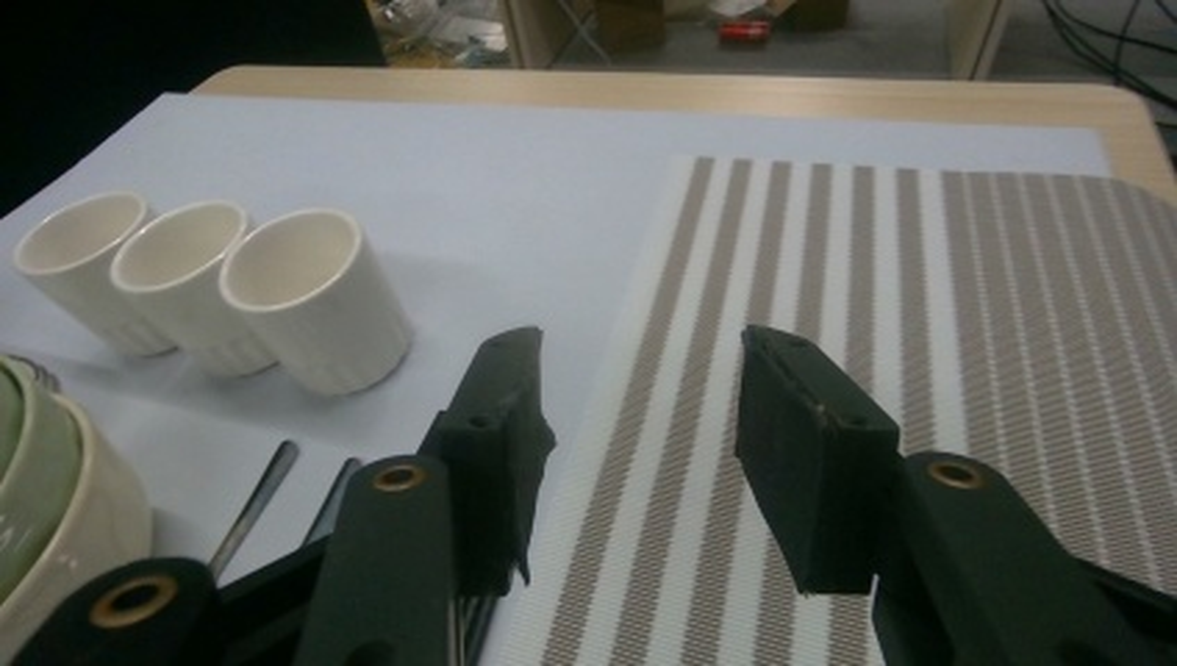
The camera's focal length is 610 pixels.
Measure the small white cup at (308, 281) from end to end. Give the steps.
Physical size ≈ 8.6 cm
Opposite edges: (262, 228), (387, 372)
Size in the image = sqrt((387 - 262)^2 + (372 - 228)^2) = 191 px
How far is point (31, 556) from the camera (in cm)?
18.2
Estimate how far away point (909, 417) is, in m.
0.24
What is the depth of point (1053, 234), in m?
0.29
